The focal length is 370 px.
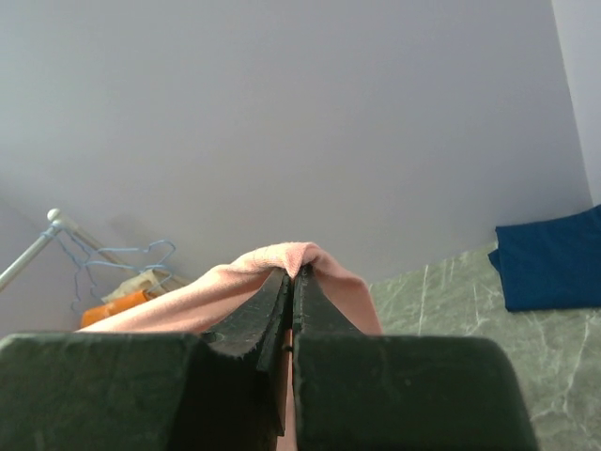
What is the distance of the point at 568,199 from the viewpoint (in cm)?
76.7

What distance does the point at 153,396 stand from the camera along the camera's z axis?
3.1 cm

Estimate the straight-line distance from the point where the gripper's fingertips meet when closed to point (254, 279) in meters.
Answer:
0.022

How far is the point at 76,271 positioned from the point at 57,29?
61.7 cm

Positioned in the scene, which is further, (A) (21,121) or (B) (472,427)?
(A) (21,121)

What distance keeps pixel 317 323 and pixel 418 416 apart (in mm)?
56

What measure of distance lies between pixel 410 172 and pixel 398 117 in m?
0.123

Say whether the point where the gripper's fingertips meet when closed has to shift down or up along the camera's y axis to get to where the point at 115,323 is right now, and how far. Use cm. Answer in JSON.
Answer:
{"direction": "down", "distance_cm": 3.5}

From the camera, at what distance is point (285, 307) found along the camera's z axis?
10.1 cm

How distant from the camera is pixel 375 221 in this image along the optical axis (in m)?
0.849

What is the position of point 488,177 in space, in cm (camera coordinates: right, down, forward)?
(37.1, -9.6, 75.4)

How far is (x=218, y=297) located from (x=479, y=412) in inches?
6.17

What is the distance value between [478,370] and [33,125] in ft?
3.256

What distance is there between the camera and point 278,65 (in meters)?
0.662

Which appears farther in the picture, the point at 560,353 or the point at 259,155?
the point at 259,155

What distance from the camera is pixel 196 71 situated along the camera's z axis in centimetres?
68.2

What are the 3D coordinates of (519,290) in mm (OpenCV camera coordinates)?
(399, 126, 690)

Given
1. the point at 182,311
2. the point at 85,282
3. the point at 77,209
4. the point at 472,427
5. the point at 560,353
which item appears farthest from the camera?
the point at 85,282

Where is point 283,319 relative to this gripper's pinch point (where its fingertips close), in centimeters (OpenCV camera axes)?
(-0.1, 0.4, -6.2)

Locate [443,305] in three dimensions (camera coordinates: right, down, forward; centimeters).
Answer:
(29.2, 17.6, 79.1)

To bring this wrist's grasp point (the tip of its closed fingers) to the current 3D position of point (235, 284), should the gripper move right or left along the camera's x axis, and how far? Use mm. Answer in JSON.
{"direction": "left", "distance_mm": 28}

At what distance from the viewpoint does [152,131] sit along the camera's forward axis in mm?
767

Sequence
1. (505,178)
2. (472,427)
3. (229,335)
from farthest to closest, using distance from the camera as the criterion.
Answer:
(505,178) → (229,335) → (472,427)

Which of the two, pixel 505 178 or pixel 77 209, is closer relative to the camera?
pixel 505 178

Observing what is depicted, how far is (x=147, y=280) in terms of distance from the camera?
85.5cm

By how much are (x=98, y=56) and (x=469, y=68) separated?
67.3 centimetres

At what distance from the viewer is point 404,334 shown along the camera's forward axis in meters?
0.792
